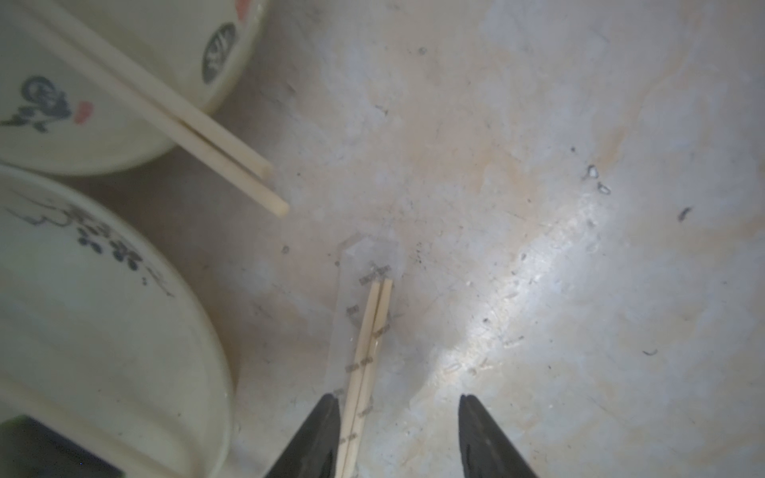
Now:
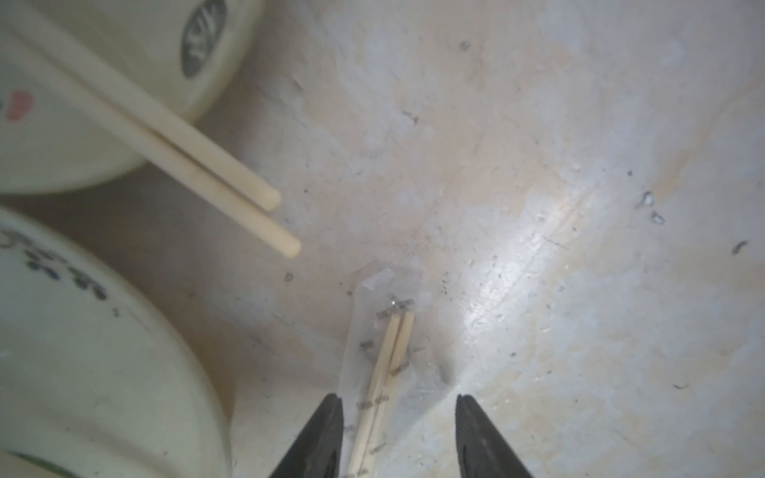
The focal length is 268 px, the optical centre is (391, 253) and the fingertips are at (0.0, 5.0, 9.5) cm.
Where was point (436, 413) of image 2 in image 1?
[419, 379]
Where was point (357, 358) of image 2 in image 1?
[345, 324]
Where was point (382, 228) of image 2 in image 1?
[362, 204]
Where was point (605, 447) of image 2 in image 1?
[584, 417]
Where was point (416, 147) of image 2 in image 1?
[388, 135]
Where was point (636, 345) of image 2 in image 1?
[600, 310]
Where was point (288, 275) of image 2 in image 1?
[285, 248]
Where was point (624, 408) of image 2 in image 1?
[597, 376]
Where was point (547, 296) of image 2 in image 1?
[511, 263]
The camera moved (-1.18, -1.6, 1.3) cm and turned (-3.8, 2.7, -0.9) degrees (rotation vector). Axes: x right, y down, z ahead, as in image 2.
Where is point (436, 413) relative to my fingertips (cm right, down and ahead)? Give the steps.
Same point in image 1: (419, 379)
Lens distortion: small
Corrected for the turn = (419, 379) rotated by (3.8, -2.7, 0.9) degrees = (404, 358)
Disparity in y = 358 - 413 = -55 px
Pixels from centre = 358 - 253 = 105 px
Depth = (focal length * move down - pixels from centre * move ahead) / disparity = (268 * (-1.6) - 105 * 1.3) / (-55) = (-428.8 - 136.5) / (-55) = -565.3 / (-55) = 10.3 cm
Right of the camera ≈ 1.7 cm
Down from the camera ≈ 5.7 cm
Offset = (right, down, depth) - fingertips = (1.7, 5.7, 10.3) - (0.0, 5.0, 9.5) = (1.7, 0.7, 0.8) cm
Is that point where the fingertips would close? yes
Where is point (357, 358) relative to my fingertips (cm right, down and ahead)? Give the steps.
Same point in image 1: (345, 324)
Lens distortion: small
Corrected for the turn = (345, 324) rotated by (3.8, -2.7, 0.9) degrees = (332, 305)
Disparity in y = 305 - 358 = -53 px
Pixels from centre = 305 - 253 = 52 px
Depth = (focal length * move down - pixels from centre * move ahead) / disparity = (268 * (-1.6) - 52 * 1.3) / (-53) = (-428.8 - 67.6) / (-53) = -496.4 / (-53) = 9.4 cm
Right of the camera ≈ -1.2 cm
Down from the camera ≈ 3.4 cm
Offset = (right, down, depth) - fingertips = (-1.2, 3.4, 9.4) - (0.0, 5.0, 9.5) = (-1.2, -1.6, -0.1) cm
Is that point where the fingertips would close? maybe
